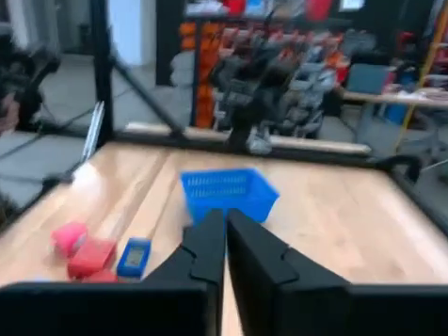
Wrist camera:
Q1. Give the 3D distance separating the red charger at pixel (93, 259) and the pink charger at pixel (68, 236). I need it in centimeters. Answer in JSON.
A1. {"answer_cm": 6.0}

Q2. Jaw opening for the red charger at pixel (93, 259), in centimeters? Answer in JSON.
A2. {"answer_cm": 5.7}

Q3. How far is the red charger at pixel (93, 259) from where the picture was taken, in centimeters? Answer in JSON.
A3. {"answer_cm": 39.4}

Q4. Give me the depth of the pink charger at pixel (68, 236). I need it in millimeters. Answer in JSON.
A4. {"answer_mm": 426}

